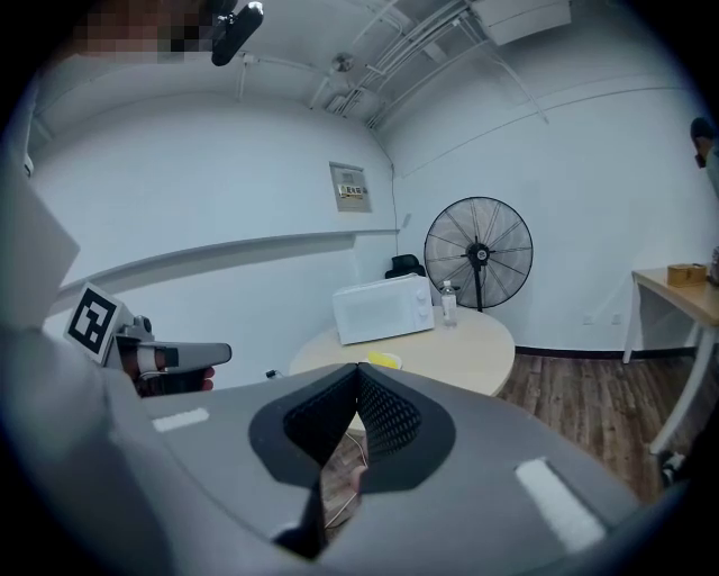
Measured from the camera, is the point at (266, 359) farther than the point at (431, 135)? no
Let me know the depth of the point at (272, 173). roughly 1.20 m
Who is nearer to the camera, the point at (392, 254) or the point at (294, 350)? the point at (294, 350)
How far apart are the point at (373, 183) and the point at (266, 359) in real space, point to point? roughly 2.14 m
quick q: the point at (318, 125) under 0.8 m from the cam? no
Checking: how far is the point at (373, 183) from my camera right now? roughly 1.85 m
